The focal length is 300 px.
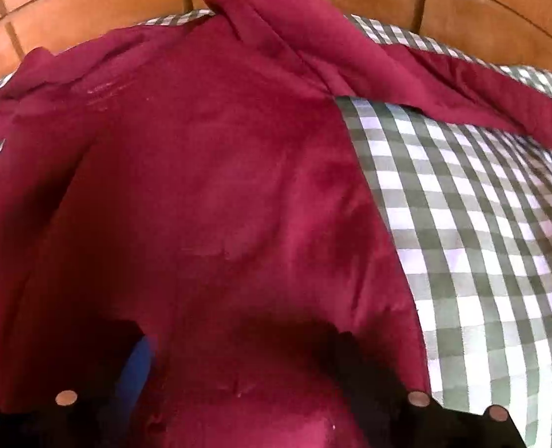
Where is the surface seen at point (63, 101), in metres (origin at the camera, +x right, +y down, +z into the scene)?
(-0.196, -0.127, 0.220)

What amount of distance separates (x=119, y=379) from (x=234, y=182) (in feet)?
0.35

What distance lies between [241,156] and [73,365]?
0.13 m

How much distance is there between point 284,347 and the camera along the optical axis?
0.11m

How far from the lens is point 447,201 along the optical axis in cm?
17.3

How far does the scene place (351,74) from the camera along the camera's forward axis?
0.713ft

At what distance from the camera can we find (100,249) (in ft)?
0.39

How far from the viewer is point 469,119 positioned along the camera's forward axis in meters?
0.24

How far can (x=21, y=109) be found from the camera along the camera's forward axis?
8.26 inches

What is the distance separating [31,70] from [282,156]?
284 mm

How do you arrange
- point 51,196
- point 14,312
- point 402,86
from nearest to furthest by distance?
1. point 14,312
2. point 51,196
3. point 402,86

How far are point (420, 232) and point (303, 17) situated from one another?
187 millimetres

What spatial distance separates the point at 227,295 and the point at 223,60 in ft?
0.58

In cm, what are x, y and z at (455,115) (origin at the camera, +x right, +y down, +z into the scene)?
(17.2, -10.6, 23.6)

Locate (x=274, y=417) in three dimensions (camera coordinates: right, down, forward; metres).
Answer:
(0.001, 0.068, 0.091)

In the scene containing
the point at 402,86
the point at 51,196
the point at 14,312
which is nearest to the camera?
the point at 14,312

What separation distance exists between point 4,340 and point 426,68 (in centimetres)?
42.2

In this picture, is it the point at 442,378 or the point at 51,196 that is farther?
the point at 51,196

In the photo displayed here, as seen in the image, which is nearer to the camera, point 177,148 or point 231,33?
point 177,148

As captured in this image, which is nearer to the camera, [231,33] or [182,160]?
[182,160]

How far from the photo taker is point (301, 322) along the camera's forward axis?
115 mm

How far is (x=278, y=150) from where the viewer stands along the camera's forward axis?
6.57 inches

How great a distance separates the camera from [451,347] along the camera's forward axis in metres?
0.12
